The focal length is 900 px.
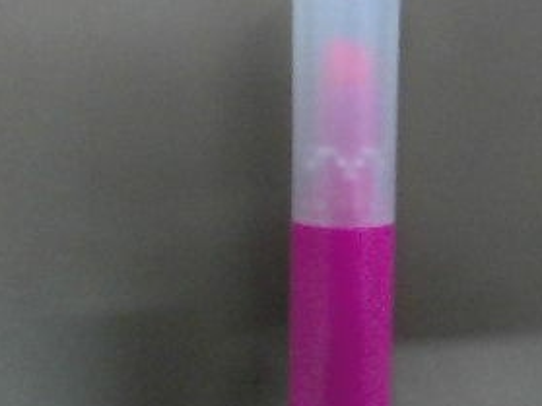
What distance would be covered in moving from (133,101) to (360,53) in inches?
1.40

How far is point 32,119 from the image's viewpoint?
0.142 meters

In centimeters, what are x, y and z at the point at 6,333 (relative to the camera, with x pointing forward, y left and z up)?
(14.5, 4.1, -2.1)

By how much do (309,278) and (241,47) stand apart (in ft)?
0.121

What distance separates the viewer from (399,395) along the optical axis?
144mm

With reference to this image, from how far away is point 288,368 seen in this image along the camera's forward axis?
5.67 inches

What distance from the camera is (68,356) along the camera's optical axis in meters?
0.145

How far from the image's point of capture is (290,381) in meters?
0.141

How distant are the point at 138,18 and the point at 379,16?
36 millimetres

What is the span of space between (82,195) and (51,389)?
3.1 centimetres

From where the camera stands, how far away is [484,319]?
142 mm

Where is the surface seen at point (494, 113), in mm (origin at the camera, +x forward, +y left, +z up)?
(140, -35, 14)

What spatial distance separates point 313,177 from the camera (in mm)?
135

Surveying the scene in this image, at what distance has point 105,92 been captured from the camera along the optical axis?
142 millimetres

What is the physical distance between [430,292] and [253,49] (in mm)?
47

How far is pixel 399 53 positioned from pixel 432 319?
42 millimetres

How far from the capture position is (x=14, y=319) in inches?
5.69

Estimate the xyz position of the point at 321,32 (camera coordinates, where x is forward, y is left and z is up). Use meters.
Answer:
(0.135, -0.008, 0.025)
